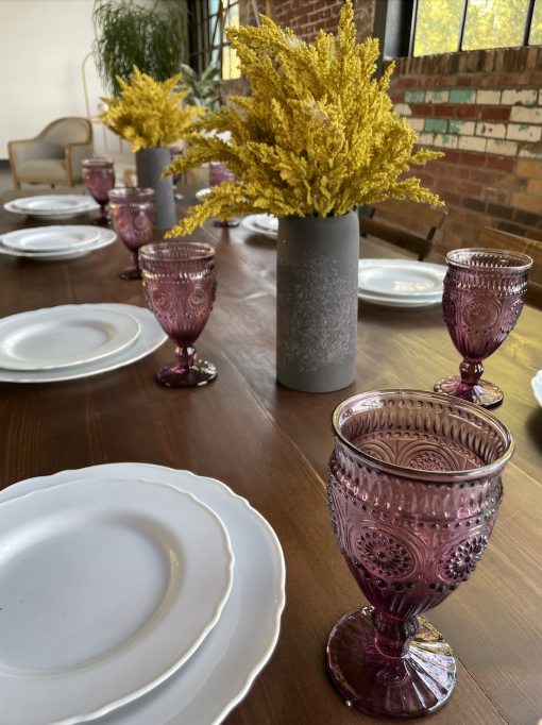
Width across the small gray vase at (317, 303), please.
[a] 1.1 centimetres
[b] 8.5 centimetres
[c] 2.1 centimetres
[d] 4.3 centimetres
b
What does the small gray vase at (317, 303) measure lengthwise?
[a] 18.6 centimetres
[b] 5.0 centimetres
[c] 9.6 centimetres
a
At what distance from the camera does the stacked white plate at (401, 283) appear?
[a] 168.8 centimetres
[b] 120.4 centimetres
b
